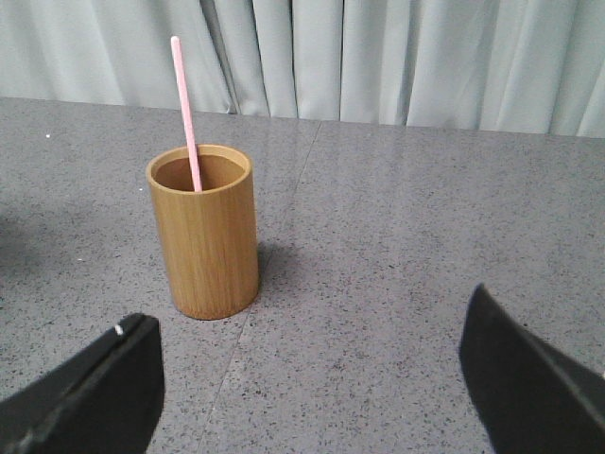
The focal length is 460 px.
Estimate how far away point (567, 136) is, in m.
0.718
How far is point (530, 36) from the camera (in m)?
0.652
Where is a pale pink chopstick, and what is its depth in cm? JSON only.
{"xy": [177, 54], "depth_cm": 35.1}
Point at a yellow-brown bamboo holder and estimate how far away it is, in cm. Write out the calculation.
Position in the image: (206, 227)
Endpoints: (161, 241), (255, 221)
Size in pixels = √((255 - 161)² + (241 - 221)²) = 96 px
Physical size ≈ 7.7 cm
Depth = focal length × physical size / size in pixels = 460 × 7.7 / 96 = 36.9 cm
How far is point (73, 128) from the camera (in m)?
0.748
